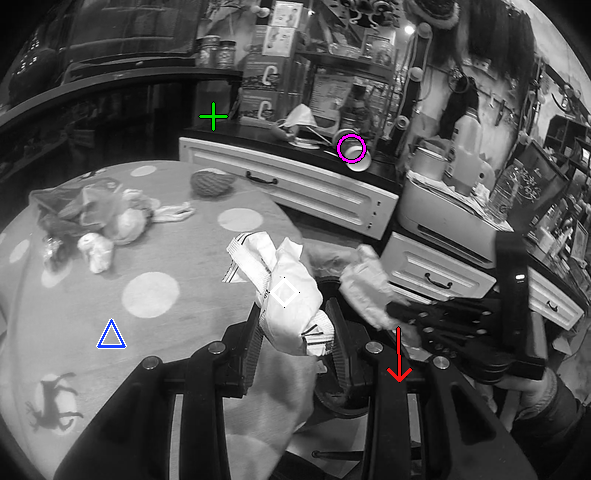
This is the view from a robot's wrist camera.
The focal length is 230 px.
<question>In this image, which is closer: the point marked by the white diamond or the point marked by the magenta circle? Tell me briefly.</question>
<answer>The point marked by the white diamond.</answer>
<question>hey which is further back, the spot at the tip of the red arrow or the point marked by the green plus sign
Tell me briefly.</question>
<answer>My answer is the point marked by the green plus sign.</answer>
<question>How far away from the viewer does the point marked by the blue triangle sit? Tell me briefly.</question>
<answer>It's about 16.1 cm away.</answer>
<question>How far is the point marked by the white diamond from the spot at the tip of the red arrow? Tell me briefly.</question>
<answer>Close to 6.4 cm.</answer>
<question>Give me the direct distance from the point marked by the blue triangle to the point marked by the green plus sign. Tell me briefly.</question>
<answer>roughly 128.6 cm</answer>
